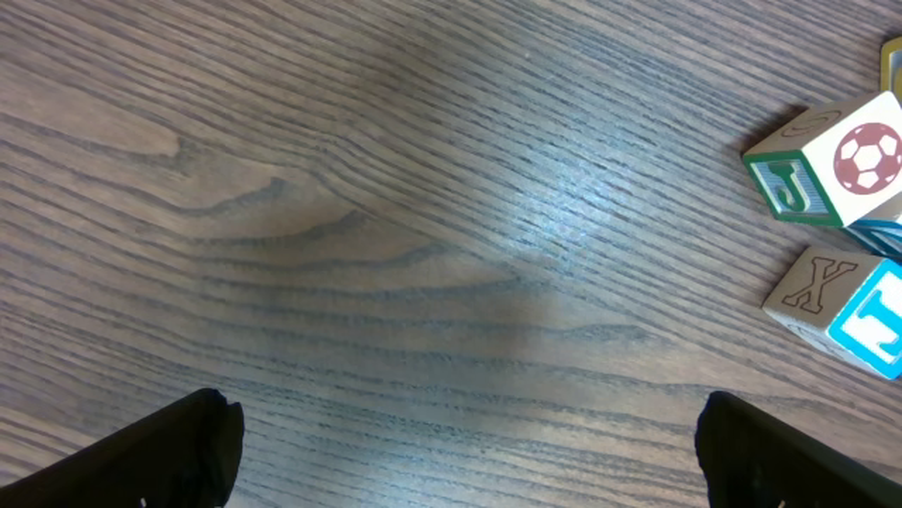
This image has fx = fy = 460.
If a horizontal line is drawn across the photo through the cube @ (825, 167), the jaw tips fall below it.
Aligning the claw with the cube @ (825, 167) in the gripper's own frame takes 11.3 cm right and 3.6 cm up.
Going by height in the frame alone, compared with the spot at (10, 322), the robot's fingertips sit lower.
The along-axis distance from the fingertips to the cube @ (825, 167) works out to 6.4 cm.
